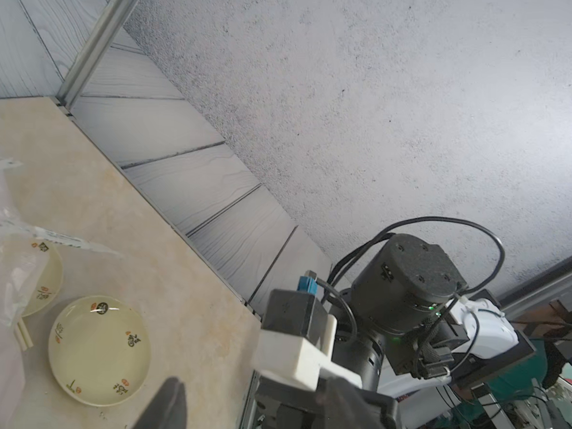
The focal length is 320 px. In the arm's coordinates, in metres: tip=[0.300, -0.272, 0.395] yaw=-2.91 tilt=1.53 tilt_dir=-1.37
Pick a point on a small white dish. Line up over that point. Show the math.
Small white dish: at (99, 350)
Where the gripper would land: below the image
Error right in the image: about 0.049 m
Error up in the image: about 0.244 m
Image right, in the arm's axes = (cos(yaw), sin(yaw)) = (cos(-2.91), sin(-2.91)) = (-0.973, -0.230)
Image up, in the arm's axes = (-sin(yaw), cos(yaw)) = (0.230, -0.973)
Move = error right * image right + error up * image up = 0.049 * (-0.973, -0.230) + 0.244 * (0.230, -0.973) = (0.008, -0.249) m
Goal = tip + move = (0.300, -0.272) + (0.008, -0.249) = (0.308, -0.521) m
Length of the move = sqrt(0.008^2 + (-0.249)^2) = 0.249 m
Lined up to begin with (within 0.02 m)? 0.249 >= 0.02, so no
